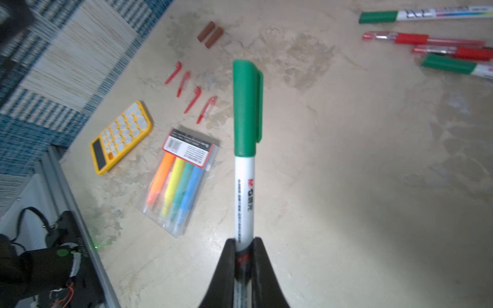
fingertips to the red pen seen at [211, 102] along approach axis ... 24.2cm
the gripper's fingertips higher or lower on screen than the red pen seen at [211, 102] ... lower
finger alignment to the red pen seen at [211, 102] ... left: 5.2cm, up: 2.4cm
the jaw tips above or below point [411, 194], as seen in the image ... below
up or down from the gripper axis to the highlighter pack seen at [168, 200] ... down
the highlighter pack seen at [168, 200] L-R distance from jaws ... left: 11.2cm
